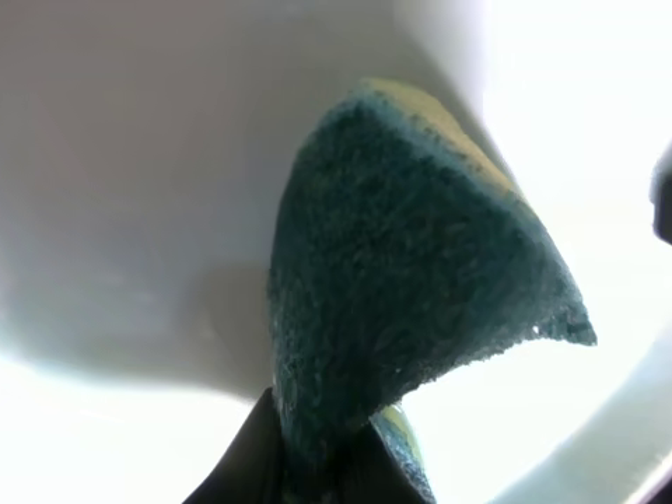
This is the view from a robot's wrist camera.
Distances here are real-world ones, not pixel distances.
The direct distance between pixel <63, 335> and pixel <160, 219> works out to 3.3 centimetres.
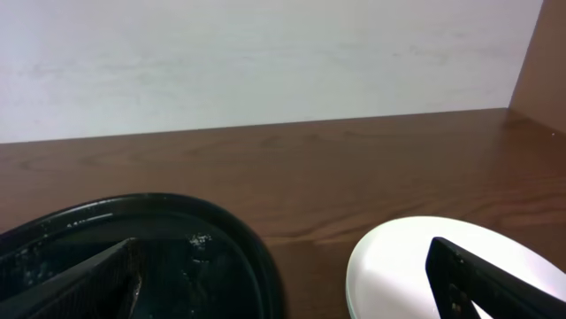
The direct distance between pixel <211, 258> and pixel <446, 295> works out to 26.2 centimetres.
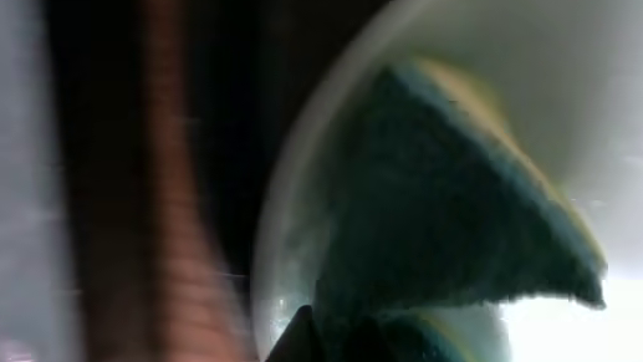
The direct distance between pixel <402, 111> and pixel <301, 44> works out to 3.0 centimetres.
